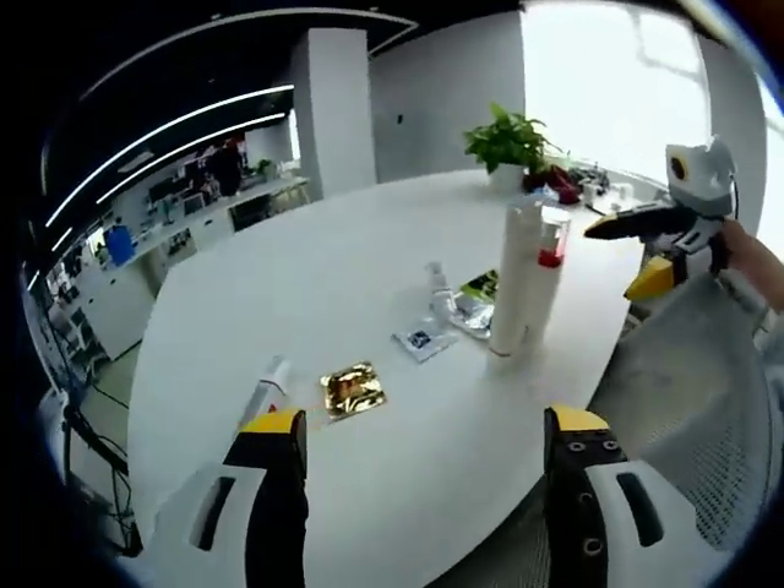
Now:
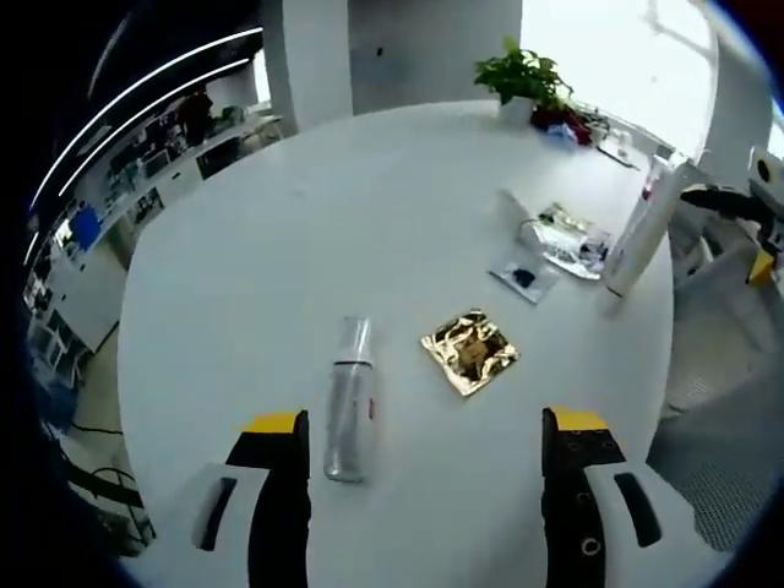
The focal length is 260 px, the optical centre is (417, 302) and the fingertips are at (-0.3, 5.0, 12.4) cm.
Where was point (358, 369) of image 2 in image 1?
[272, 388]
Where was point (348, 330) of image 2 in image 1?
[274, 363]
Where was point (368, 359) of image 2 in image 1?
[281, 385]
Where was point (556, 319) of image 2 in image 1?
[437, 374]
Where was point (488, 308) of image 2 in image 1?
[377, 362]
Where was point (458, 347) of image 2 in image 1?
[341, 387]
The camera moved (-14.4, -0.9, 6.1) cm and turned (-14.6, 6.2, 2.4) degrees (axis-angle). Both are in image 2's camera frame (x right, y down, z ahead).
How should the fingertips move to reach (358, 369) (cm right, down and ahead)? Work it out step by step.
In image 1: (272, 388)
Lens distortion: too large to triangulate
Estimated depth ≈ 17.4 cm
Right of the camera ≈ -4.1 cm
Down from the camera ≈ 4.7 cm
From the fingertips = (right, down, depth) − fingertips = (-4.1, 4.7, 17.4) − (-0.3, 5.0, 12.4) = (-3.8, -0.3, 5.0) cm
Would closing now pinch that exact spot? no
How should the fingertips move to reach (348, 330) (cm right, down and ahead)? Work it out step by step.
In image 1: (274, 363)
Lens distortion: too large to triangulate
Estimated depth ≈ 19.6 cm
Right of the camera ≈ -5.4 cm
Down from the camera ≈ 2.1 cm
From the fingertips = (right, down, depth) − fingertips = (-5.4, 2.1, 19.6) − (-0.3, 5.0, 12.4) = (-5.1, -2.9, 7.2) cm
Would closing now pinch that exact spot? no
